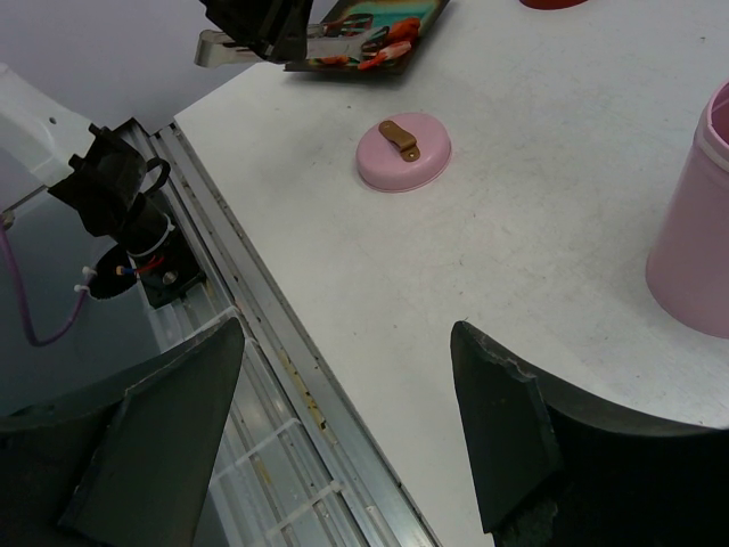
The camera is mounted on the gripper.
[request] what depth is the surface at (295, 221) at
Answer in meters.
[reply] 0.515 meters
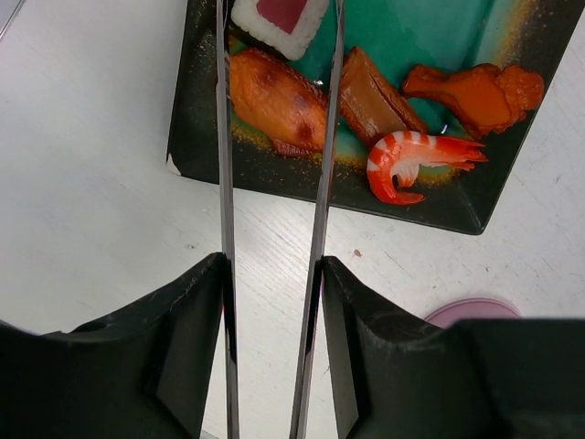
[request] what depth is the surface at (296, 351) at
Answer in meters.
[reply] 0.291 meters
